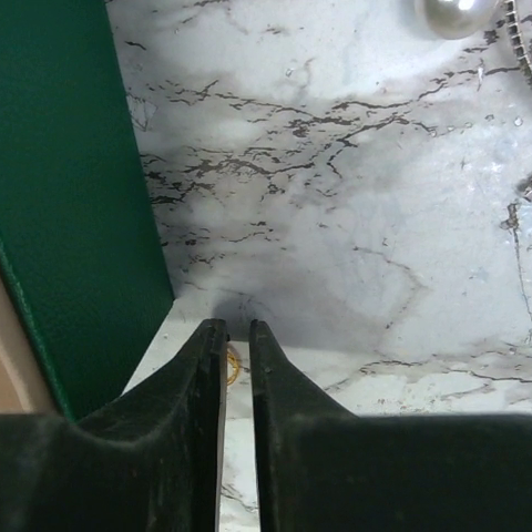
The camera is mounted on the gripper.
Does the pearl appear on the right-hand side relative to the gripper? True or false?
true
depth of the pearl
3.9 in
